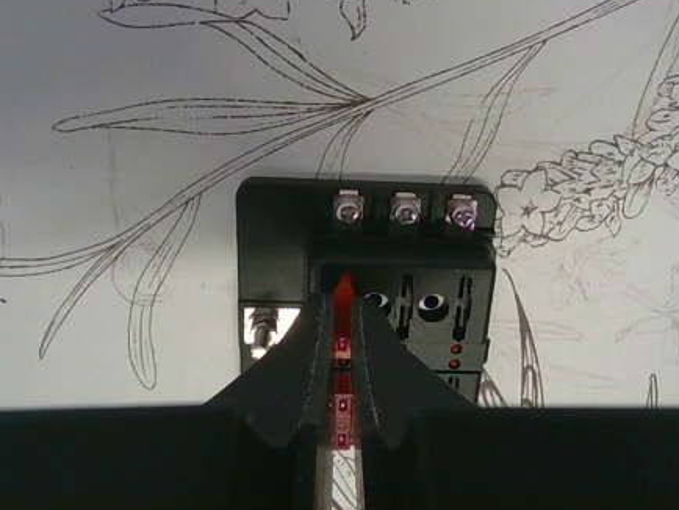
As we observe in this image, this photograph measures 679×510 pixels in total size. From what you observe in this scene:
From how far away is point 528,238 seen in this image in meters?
0.174

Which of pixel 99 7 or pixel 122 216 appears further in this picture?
pixel 122 216

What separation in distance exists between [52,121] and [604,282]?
161 millimetres

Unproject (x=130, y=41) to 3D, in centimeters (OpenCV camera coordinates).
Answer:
(-5.3, -5.4, 15.3)

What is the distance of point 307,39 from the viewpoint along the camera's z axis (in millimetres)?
153

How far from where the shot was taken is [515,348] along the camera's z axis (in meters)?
0.188

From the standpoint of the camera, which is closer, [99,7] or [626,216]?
[99,7]

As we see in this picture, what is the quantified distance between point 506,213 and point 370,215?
39 millimetres

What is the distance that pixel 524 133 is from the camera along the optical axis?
162 mm

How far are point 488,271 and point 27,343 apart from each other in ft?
0.455

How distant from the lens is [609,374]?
19.2cm

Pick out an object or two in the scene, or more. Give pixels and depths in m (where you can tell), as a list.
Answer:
- fuse box (390, 246): 0.160 m
- thin red fuse (344, 374)

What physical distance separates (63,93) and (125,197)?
3.1 cm

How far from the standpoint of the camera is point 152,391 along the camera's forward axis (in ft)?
0.638

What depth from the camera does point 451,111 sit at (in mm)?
160

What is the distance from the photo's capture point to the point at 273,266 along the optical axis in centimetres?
17.3

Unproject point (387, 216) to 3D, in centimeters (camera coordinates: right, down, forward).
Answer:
(1.3, -1.0, 16.5)
